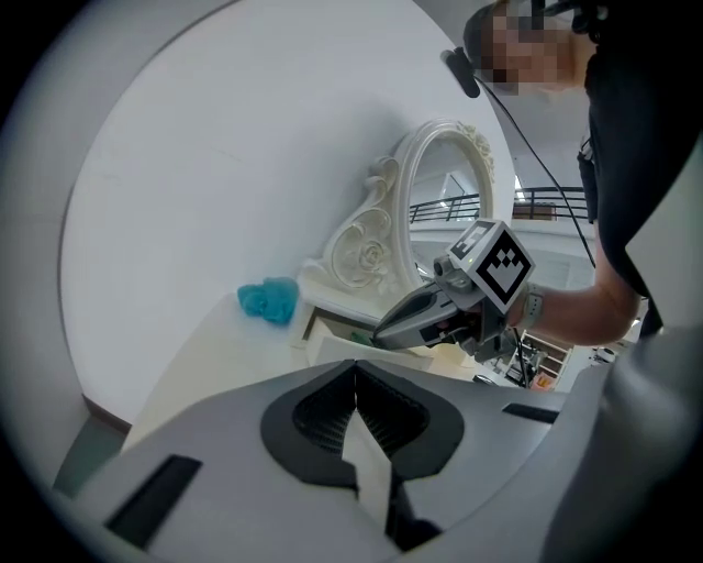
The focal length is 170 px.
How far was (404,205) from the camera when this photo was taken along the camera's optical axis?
0.359 meters

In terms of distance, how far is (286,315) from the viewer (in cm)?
27.1

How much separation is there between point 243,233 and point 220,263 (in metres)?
0.075

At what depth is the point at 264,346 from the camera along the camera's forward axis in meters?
0.205

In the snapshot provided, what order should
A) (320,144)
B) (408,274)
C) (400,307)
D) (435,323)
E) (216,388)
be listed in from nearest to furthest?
(216,388)
(435,323)
(400,307)
(320,144)
(408,274)

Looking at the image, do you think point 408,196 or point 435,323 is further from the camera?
point 408,196

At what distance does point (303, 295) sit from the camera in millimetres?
212

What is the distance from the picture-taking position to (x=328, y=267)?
330mm

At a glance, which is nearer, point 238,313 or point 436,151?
point 238,313

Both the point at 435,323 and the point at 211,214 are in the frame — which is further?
the point at 211,214

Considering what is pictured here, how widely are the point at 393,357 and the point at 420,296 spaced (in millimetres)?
91

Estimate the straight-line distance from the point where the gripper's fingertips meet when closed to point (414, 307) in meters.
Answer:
0.132

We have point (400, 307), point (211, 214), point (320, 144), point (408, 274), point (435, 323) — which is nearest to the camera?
point (435, 323)

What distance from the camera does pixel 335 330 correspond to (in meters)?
0.252

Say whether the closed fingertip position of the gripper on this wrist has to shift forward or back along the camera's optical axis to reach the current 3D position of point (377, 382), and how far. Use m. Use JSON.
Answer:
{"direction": "back", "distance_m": 0.028}

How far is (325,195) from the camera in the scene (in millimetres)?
337

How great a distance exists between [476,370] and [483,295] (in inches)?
23.03

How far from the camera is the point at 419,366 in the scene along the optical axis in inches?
7.64

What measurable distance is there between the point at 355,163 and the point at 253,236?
11.18 inches

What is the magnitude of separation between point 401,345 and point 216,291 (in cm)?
34.9

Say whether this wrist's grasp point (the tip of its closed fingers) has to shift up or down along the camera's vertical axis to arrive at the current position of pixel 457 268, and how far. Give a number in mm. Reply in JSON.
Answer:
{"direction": "up", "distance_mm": 66}

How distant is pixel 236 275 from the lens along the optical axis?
0.961 ft

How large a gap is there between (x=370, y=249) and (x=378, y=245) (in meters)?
0.025

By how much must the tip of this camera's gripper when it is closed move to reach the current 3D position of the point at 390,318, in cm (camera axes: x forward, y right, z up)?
(10.1, 4.1, 0.3)

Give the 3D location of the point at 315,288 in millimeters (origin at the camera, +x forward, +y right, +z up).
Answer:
(269, -61, -14)

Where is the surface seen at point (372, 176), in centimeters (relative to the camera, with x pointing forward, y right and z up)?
(35.7, 4.8, 24.6)

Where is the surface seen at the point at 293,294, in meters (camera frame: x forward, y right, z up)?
(0.284, -0.104, -0.025)
